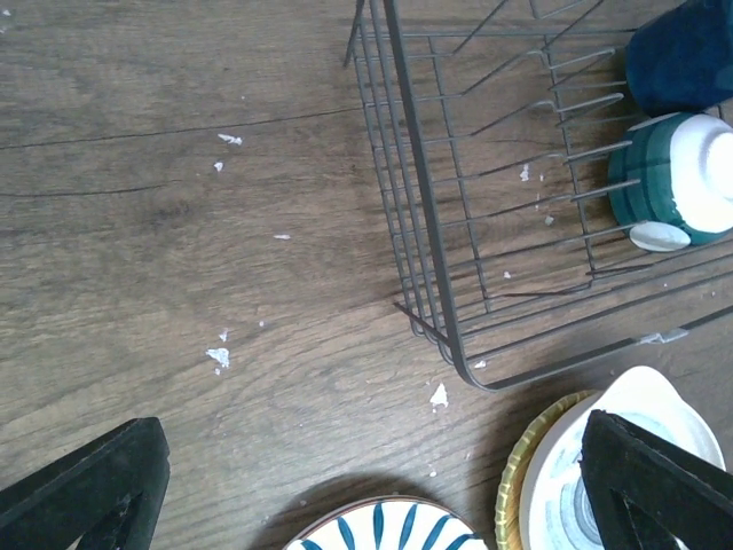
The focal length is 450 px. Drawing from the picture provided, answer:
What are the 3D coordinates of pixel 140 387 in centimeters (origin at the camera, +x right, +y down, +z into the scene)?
(-14.0, 6.6, 27.0)

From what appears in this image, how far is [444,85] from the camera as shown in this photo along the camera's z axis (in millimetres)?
346

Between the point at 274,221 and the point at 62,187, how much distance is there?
123 millimetres

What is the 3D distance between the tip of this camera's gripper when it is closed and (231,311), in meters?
0.215

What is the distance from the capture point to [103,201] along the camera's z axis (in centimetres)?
26.4

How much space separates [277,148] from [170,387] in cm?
16.8

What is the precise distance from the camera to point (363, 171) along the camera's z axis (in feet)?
1.056

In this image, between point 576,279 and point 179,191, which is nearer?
point 179,191

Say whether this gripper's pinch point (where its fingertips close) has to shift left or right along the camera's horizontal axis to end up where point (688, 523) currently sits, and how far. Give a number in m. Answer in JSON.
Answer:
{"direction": "right", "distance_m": 0.045}

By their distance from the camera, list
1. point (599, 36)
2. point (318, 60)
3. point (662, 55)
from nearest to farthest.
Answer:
point (318, 60), point (662, 55), point (599, 36)

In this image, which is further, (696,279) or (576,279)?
(696,279)

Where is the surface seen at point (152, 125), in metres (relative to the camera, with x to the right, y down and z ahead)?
(-0.134, -0.094, 0.274)

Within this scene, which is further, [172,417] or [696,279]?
[696,279]

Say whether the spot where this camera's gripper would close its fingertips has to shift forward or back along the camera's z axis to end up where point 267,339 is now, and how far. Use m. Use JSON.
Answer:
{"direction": "forward", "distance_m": 0.202}

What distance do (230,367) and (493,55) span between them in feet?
1.026

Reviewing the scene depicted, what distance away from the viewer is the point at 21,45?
251 millimetres

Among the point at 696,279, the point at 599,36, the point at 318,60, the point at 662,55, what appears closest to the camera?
the point at 318,60

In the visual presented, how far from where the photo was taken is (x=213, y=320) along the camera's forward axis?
28.5 cm

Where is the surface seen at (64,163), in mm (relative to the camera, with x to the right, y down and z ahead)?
(-178, -67, 257)

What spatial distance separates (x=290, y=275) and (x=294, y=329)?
0.120 ft

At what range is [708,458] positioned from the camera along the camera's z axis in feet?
1.218

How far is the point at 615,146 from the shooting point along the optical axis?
0.374m

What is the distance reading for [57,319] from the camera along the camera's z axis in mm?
255

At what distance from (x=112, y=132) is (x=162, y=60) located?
0.055 meters

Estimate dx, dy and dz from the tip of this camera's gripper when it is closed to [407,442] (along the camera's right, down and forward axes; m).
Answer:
(0.026, 0.087, 0.237)

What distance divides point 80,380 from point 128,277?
0.214 ft

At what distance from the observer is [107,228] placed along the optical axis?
0.265 m
